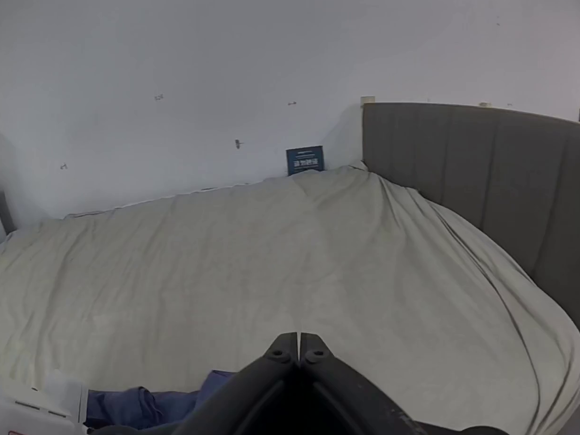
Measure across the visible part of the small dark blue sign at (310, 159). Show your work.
True size ≈ 17.5 cm
Opposite edges: (287, 162), (323, 158)
Size in pixels = √((323 − 287)² + (162 − 158)²) = 36 px
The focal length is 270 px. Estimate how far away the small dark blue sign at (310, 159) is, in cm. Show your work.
Distance from the camera = focal length × true size / size in pixels = 270 × 17.5 / 36 = 131.2 cm
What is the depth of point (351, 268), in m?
0.51
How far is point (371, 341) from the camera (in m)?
0.35
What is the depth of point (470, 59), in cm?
117.1
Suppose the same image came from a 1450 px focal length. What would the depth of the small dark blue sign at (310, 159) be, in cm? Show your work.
Distance from the camera = focal length × true size / size in pixels = 1450 × 17.5 / 36 = 704.9 cm
